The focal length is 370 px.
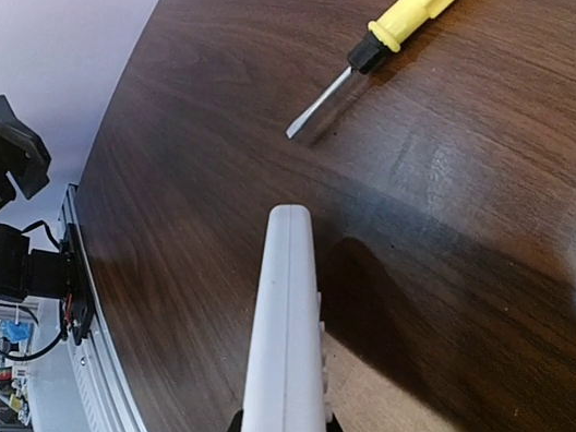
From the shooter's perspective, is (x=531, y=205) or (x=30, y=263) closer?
(x=531, y=205)

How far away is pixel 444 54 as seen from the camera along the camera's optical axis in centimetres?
14.4

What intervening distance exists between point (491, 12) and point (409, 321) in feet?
0.449

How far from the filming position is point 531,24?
0.381 feet

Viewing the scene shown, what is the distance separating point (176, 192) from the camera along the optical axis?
280 mm

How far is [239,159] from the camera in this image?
22.9cm

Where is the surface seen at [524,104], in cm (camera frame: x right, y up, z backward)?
(8.9, 4.3, -11.6)

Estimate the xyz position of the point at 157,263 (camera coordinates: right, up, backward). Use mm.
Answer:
(-103, -37, -279)

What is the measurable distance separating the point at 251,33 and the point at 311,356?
0.249 metres

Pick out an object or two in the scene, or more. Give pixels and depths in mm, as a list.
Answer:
- remote control (284, 331): 79 mm

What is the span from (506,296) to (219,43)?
280 millimetres

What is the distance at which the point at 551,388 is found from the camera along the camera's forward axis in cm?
9.1

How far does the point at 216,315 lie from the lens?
214 millimetres

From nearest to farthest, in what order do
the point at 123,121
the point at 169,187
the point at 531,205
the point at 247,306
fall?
the point at 531,205 → the point at 247,306 → the point at 169,187 → the point at 123,121

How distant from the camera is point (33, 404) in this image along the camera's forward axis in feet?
2.001

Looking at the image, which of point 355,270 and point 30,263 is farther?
point 30,263

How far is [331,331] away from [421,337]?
43mm

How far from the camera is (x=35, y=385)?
601 mm
